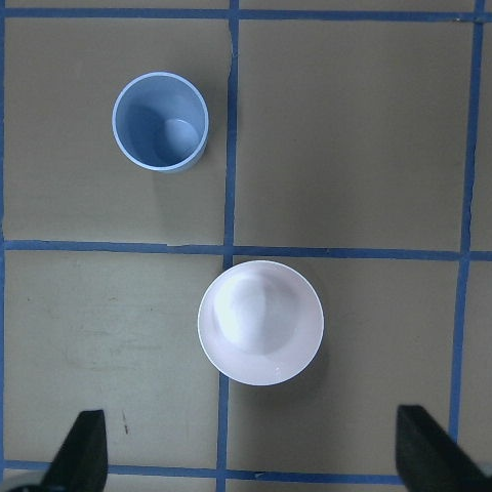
Measured across, the pale pink bowl at (260,323) comes to 12.1 cm.
The estimated depth of the pale pink bowl at (260,323) from the camera is 48.2 cm.
